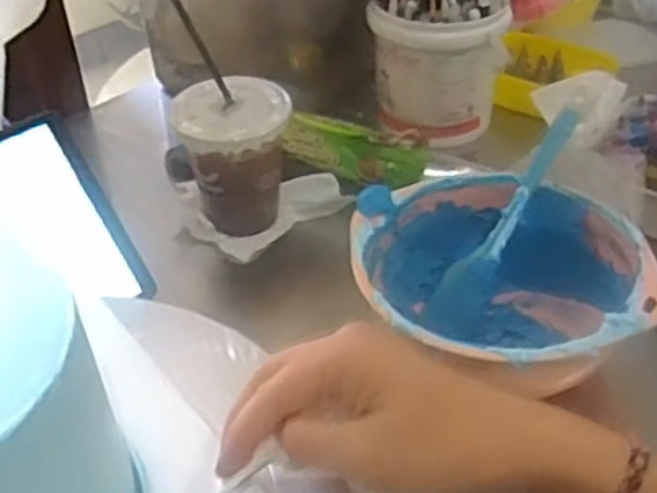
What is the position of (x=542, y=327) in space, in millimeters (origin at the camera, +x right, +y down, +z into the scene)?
(151, 57, 589)

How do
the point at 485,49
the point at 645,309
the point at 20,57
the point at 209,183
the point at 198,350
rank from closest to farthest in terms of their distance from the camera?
the point at 198,350 < the point at 645,309 < the point at 209,183 < the point at 485,49 < the point at 20,57

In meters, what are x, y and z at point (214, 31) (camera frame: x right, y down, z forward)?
(-0.110, -0.208, 0.817)

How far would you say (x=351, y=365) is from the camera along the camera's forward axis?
11.44 inches

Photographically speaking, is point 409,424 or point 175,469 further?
point 175,469

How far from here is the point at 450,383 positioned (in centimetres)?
28.0

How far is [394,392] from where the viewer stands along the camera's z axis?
28.1 cm

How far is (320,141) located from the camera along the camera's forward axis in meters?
0.716

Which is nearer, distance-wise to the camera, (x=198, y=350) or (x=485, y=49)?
(x=198, y=350)

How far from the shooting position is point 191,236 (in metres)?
0.700

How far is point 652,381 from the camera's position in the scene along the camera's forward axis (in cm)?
56.9

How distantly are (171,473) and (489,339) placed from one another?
290mm

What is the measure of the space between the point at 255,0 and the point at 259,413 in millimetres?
557

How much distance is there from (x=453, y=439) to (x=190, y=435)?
0.416 feet

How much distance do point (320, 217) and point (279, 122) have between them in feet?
0.318

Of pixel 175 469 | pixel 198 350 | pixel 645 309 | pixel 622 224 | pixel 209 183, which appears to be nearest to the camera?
pixel 175 469

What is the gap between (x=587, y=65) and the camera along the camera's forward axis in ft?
2.747

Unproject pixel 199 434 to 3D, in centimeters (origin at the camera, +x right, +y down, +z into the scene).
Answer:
(-5.4, 7.9, 35.6)

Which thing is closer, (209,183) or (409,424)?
(409,424)

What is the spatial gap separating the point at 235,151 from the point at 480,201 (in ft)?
0.601

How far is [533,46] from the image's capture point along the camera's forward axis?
87.4cm

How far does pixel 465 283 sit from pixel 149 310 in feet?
0.809

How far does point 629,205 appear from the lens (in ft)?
2.065
